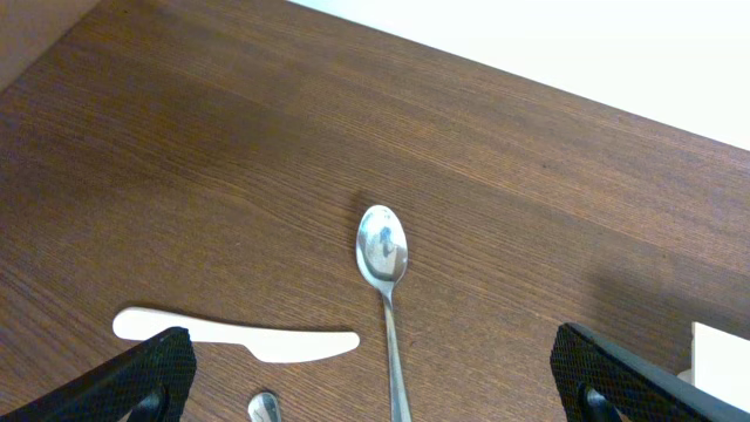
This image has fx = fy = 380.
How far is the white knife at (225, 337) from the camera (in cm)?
27.5
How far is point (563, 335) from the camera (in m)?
0.09
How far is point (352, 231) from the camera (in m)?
0.32
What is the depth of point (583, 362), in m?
0.08
